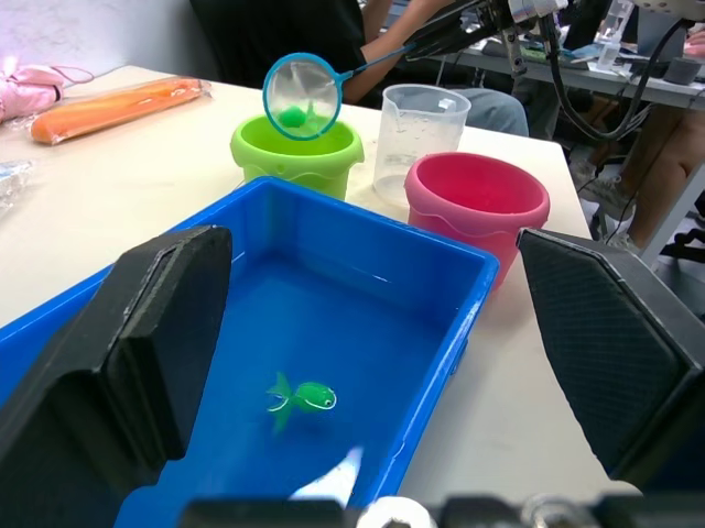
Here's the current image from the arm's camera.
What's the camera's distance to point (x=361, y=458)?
22.6 centimetres

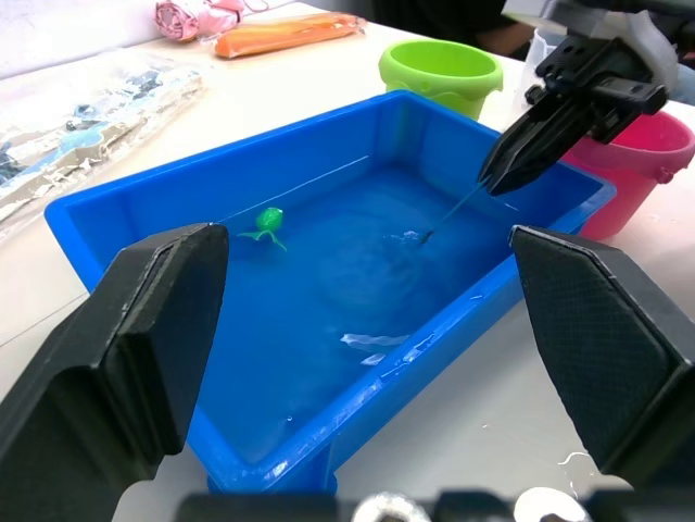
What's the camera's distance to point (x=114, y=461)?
6.1 centimetres

